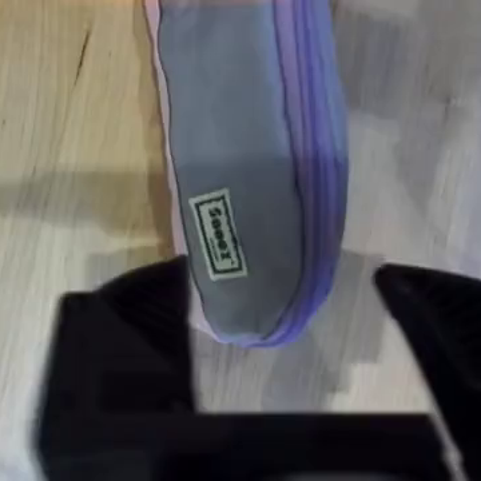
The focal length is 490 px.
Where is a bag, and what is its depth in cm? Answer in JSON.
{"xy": [253, 108], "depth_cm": 19.0}
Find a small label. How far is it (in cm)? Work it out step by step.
Pixel: (211, 205)
Edges: (208, 194), (229, 278)
Apparent size = sqrt((229 - 208)^2 + (278 - 194)^2) = 87 px
Real size: about 3.9 cm
Distance = focal length * real size / apparent size = 490 * 3.9 / 87 = 22.0 cm
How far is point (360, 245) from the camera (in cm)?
28.2
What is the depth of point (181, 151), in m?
0.23
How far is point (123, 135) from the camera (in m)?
0.28
